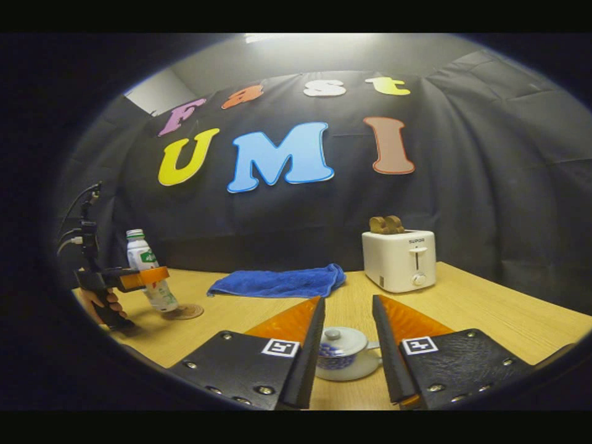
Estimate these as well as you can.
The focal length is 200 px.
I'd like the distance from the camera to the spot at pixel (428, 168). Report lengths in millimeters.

Around 546 mm

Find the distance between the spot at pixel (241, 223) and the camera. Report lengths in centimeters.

Around 65 cm

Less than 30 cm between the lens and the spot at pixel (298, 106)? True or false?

False

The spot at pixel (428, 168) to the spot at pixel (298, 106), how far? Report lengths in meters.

Around 0.58 m

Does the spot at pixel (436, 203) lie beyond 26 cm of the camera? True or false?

True

